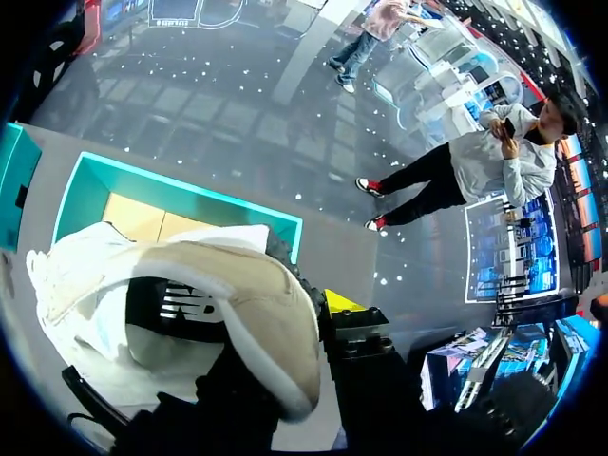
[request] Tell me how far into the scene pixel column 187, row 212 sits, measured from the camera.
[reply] The camera is 29.2 cm from pixel column 187, row 212.
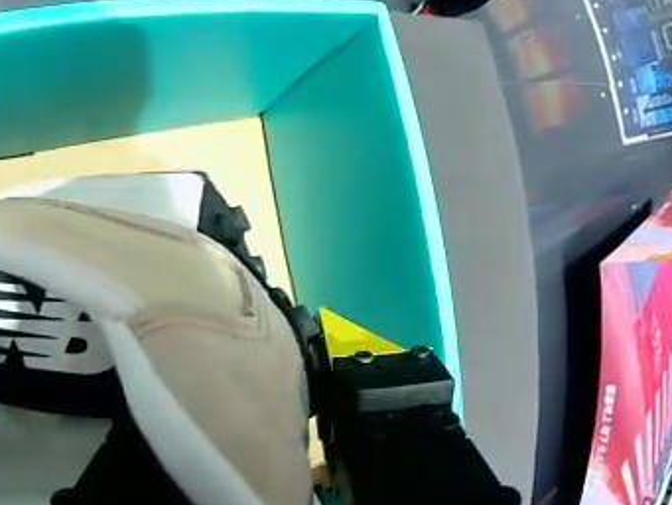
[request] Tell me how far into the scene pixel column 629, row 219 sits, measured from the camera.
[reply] The camera is 228.9 cm from pixel column 629, row 219.
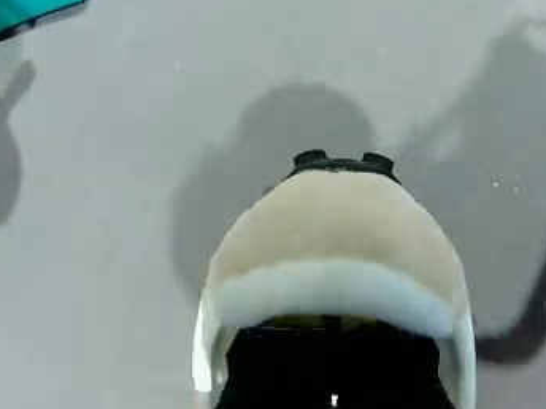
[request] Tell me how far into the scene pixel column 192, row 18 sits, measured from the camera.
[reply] The camera is 18.0 cm from pixel column 192, row 18.
